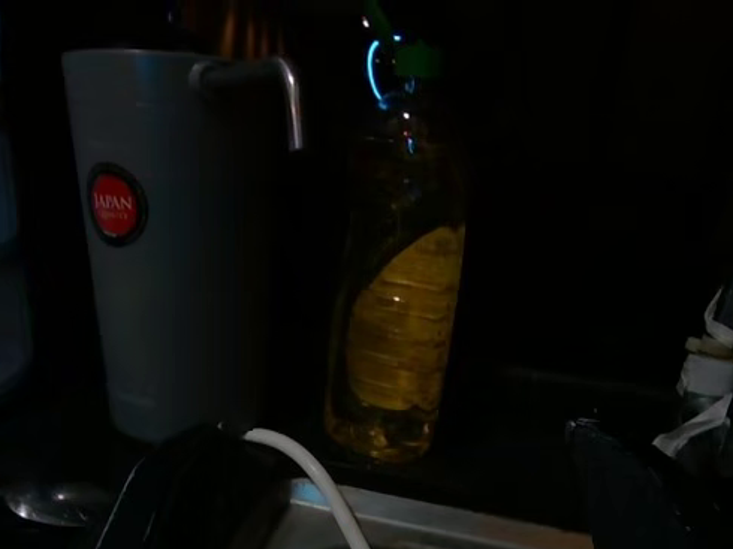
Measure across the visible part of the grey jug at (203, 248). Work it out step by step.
Physical span ≈ 22.3 cm
Opposite edges: (177, 52), (227, 420)
Apparent span = sqrt((227 - 177)^2 + (420 - 52)^2) = 371 px
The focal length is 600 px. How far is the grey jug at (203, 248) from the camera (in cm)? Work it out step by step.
Depth = focal length * physical span / apparent span = 600 * 22.3 / 371 = 36.1 cm
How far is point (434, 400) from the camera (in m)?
0.413
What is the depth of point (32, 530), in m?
0.309
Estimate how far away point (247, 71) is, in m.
0.279
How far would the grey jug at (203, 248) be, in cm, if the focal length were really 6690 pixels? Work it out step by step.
Depth = focal length * physical span / apparent span = 6690 * 22.3 / 371 = 402.1 cm
